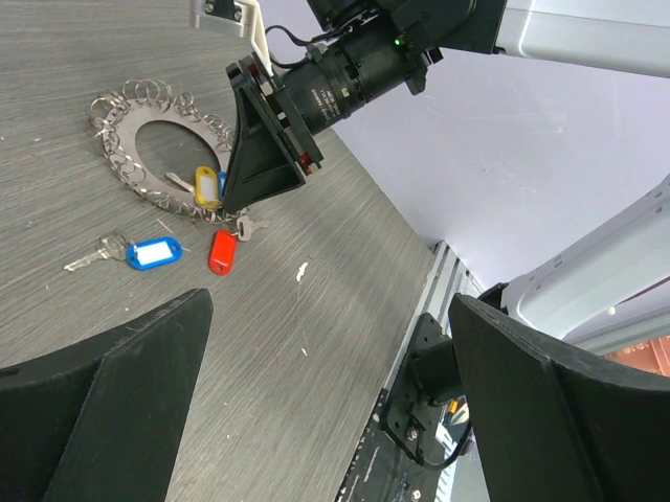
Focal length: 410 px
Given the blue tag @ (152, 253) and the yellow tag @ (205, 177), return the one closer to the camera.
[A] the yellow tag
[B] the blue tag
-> B
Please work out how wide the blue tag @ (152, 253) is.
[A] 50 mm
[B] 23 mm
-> B
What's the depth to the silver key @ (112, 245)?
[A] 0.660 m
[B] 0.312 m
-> B
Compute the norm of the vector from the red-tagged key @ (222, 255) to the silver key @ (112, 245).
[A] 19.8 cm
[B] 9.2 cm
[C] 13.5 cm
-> B
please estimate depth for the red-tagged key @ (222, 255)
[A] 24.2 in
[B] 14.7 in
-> B
